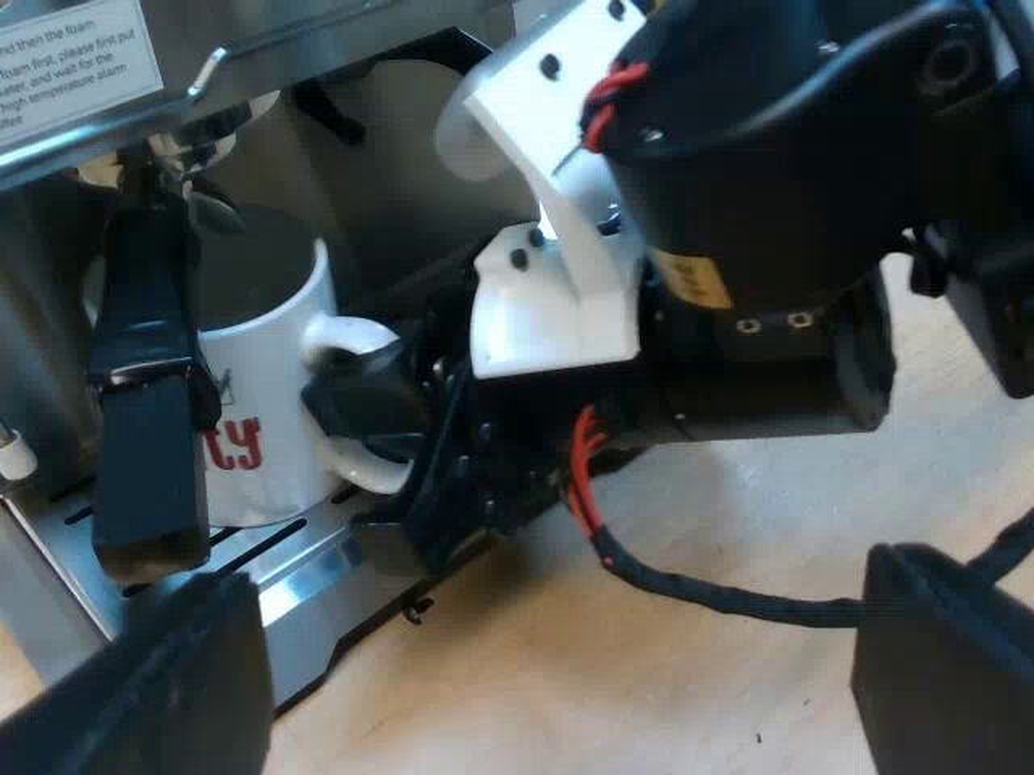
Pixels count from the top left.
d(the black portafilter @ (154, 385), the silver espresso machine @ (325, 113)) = 15.9 centimeters.
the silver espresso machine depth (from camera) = 34.7 centimeters.
